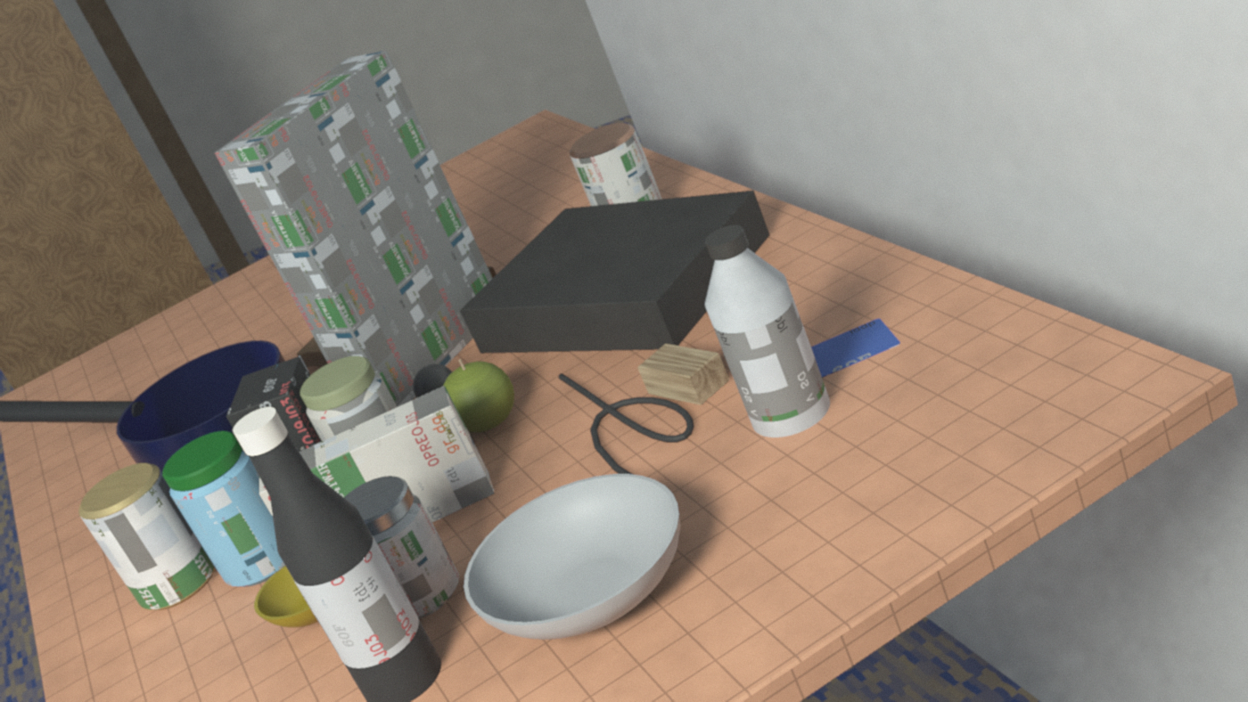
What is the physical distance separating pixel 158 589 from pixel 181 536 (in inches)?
1.91

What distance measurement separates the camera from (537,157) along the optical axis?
1.94 metres

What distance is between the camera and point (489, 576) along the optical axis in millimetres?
1087

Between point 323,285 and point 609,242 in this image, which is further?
point 609,242

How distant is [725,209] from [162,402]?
592 mm

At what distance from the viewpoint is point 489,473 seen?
50.18 inches

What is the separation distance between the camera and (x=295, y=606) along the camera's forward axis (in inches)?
47.13

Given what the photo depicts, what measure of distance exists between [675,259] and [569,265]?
0.13 m

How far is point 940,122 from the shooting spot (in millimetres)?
1427

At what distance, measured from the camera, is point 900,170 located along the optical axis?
5.067 feet

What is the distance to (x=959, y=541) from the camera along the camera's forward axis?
971 mm

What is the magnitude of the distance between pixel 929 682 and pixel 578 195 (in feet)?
2.80

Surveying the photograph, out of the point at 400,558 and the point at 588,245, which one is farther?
the point at 588,245

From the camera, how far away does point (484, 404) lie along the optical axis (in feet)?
4.29

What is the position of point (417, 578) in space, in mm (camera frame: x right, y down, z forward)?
(-154, 170, 1103)

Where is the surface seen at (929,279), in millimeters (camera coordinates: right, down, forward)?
(264, -62, 1284)

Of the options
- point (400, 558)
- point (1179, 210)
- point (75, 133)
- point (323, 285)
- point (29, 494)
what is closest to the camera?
point (400, 558)
